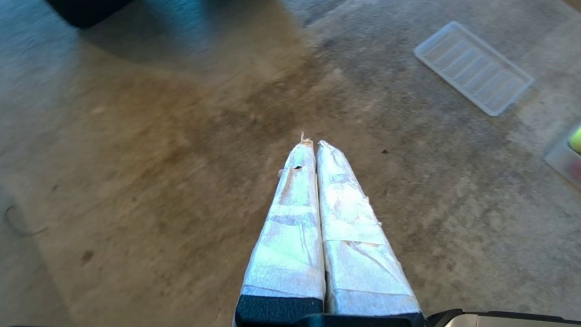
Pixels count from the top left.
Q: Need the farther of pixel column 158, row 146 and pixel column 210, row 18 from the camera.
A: Pixel column 210, row 18
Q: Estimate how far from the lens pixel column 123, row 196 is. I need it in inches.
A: Approximately 27.7 in
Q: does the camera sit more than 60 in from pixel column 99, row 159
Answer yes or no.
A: No
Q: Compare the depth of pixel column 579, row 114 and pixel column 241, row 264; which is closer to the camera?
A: Pixel column 241, row 264
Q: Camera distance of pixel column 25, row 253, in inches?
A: Approximately 25.3 in
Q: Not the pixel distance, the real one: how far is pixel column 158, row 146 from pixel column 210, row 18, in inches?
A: Approximately 16.1 in
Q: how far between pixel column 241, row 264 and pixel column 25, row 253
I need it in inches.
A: Approximately 16.7 in
